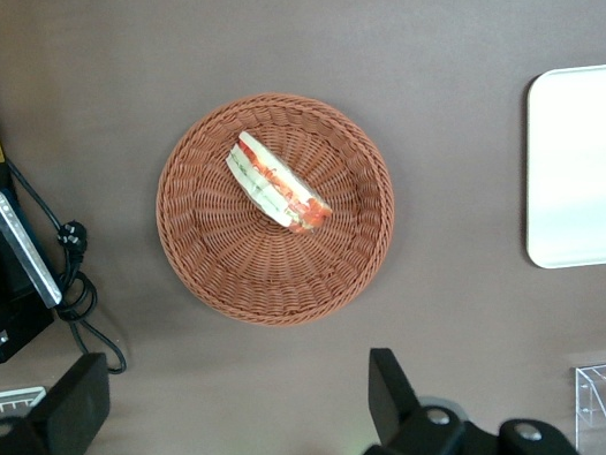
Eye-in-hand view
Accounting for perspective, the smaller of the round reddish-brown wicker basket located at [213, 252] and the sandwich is the sandwich.
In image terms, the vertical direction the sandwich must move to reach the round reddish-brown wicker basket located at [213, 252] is down.
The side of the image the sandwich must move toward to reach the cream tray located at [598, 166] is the right.
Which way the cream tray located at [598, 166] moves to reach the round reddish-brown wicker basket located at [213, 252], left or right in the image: left.
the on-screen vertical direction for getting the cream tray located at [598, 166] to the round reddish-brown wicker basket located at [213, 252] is down
